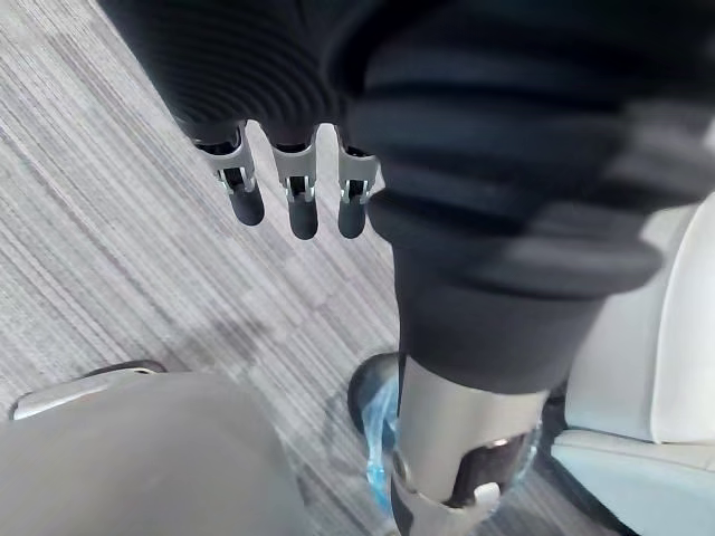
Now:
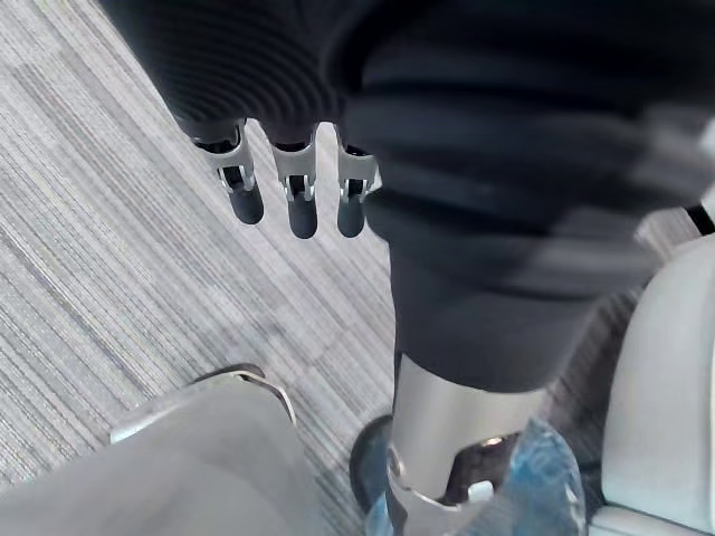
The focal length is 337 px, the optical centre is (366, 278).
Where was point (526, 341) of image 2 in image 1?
on the gripper
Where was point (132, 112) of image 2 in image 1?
hidden
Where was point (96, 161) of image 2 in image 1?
[123, 125]
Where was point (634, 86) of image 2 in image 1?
on the gripper
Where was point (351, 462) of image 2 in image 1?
[349, 392]
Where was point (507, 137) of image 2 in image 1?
on the gripper
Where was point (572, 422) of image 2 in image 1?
hidden
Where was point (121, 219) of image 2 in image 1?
[147, 177]
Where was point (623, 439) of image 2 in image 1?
[583, 374]
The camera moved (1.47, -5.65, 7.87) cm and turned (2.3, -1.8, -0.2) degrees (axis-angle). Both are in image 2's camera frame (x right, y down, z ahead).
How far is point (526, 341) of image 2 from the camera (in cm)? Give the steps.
In image 1: it moves with the camera, so can't triangulate
Depth by eye ≈ 6.2 cm
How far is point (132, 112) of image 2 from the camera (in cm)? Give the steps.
In image 1: hidden, so can't triangulate
Depth by eye ≈ 50.8 cm
